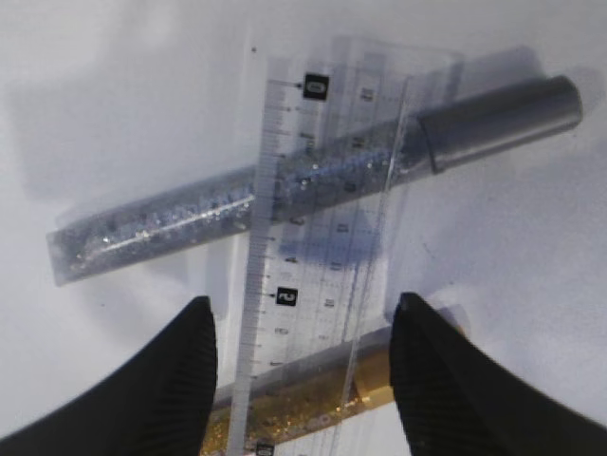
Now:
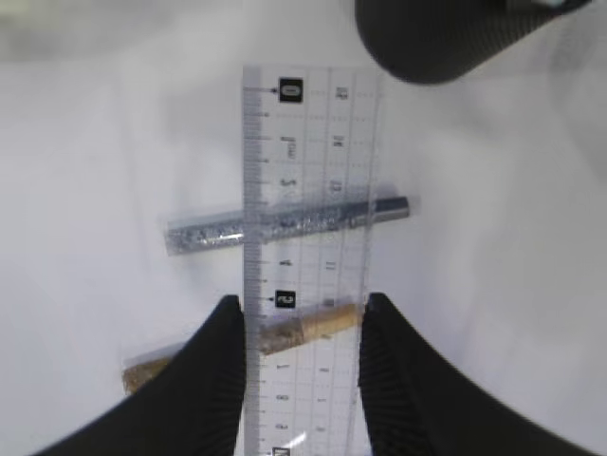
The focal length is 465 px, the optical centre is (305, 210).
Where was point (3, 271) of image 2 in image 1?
out of view
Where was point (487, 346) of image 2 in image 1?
out of view
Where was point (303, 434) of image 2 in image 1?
out of view
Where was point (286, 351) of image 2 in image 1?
moved
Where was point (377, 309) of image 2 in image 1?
on the gripper
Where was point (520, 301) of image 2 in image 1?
out of view
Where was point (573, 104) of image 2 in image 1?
out of view
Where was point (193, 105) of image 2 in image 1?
out of view
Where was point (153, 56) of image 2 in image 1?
out of view
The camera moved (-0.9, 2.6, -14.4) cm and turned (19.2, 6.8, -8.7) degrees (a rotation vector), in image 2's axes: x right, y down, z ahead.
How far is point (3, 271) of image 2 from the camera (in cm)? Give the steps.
In image 1: out of view, so can't triangulate
Estimated depth ≈ 25.3 cm
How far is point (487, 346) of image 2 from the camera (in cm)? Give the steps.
In image 1: out of view, so can't triangulate
Estimated depth ≈ 26.7 cm
